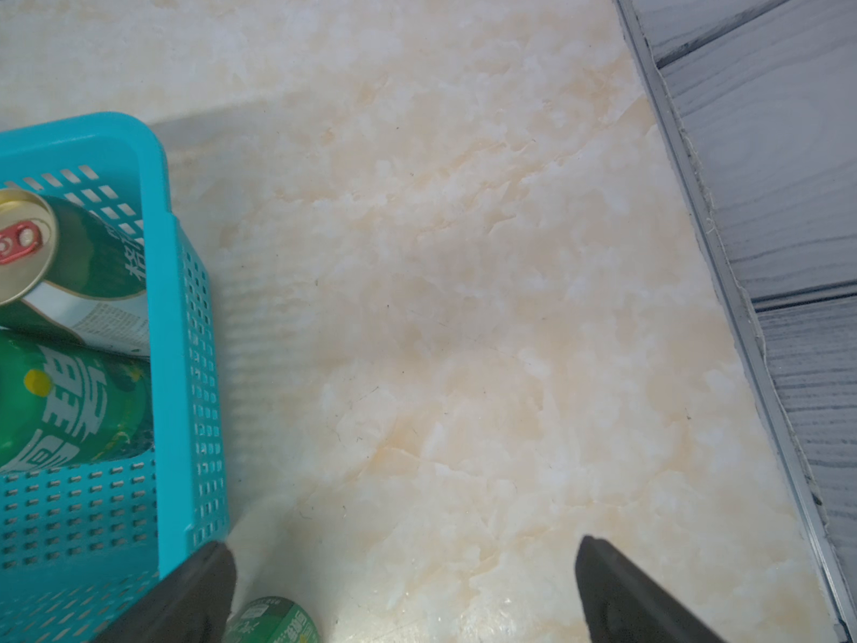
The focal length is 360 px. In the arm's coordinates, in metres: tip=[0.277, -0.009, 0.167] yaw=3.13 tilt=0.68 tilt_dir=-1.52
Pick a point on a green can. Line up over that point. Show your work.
Green can: at (9, 403)
Spot straight below the gripper: (419, 470)
Offset right in the picture ≈ -0.172 m
Offset up in the picture ≈ 0.035 m
Picture right, in the arm's axes = (cos(yaw), sin(yaw)) = (cos(3.13), sin(3.13)) = (-1.000, 0.012)
Picture up, in the arm's axes = (-sin(yaw), cos(yaw)) = (-0.012, -1.000)
Move = offset right × picture right + offset up × picture up = -0.172 × (-1.000, 0.012) + 0.035 × (-0.012, -1.000) = (0.172, -0.037) m
Target = tip + move = (0.277, -0.009) + (0.172, -0.037) = (0.449, -0.046) m
Distance to move = √(0.172² + (-0.037)²) = 0.176 m
Lined up to begin with (within 0.02 m)? 0.176 ≥ 0.02, so no
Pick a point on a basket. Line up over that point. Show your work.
Basket: at (31, 554)
Spot straight below the gripper: (419, 470)
Offset right in the picture ≈ -0.264 m
Offset up in the picture ≈ -0.054 m
Picture right, in the arm's axes = (cos(yaw), sin(yaw)) = (cos(3.13), sin(3.13)) = (-1.000, 0.012)
Picture up, in the arm's axes = (-sin(yaw), cos(yaw)) = (-0.012, -1.000)
Move = offset right × picture right + offset up × picture up = -0.264 × (-1.000, 0.012) + (-0.054) × (-0.012, -1.000) = (0.265, 0.051) m
Target = tip + move = (0.277, -0.009) + (0.265, 0.051) = (0.542, 0.042) m
Distance to move = √(0.265² + 0.051²) = 0.270 m
Lined up to begin with (within 0.02 m)? 0.270 ≥ 0.02, so no
